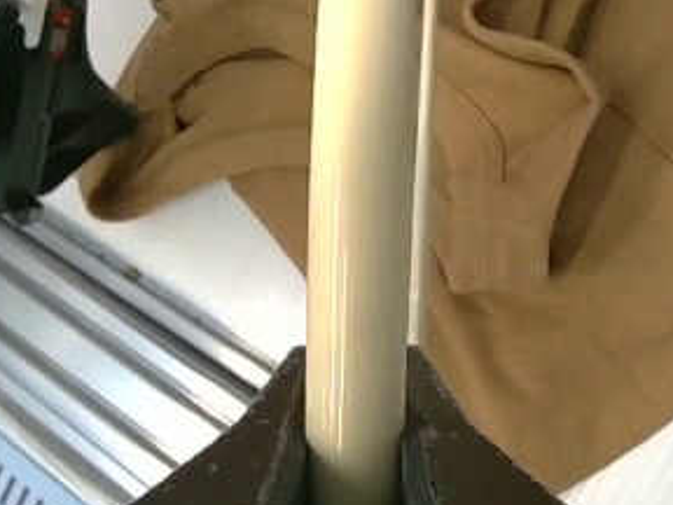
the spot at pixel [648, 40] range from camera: 0.360 metres
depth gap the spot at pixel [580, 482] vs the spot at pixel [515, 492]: 0.288 metres
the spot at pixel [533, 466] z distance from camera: 0.372 metres
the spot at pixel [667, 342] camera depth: 0.355 metres
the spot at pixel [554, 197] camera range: 0.329 metres
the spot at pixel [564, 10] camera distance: 0.374 metres
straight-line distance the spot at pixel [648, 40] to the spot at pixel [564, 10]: 0.037 metres
